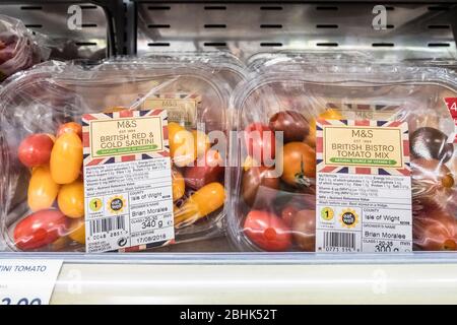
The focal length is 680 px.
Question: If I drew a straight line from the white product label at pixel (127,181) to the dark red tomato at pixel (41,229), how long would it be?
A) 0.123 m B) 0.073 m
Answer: B

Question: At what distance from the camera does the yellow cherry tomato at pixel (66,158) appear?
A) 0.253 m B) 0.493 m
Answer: B

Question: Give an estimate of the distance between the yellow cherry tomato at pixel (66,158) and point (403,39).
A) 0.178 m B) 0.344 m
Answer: B

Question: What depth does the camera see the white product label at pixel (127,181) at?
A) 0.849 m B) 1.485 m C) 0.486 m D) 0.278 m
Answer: C

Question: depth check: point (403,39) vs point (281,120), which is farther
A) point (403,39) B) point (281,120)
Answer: A

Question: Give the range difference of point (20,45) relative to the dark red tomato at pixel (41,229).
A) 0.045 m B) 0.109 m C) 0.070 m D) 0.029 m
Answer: B

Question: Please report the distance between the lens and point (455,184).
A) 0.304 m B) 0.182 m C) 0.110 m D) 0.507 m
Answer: D

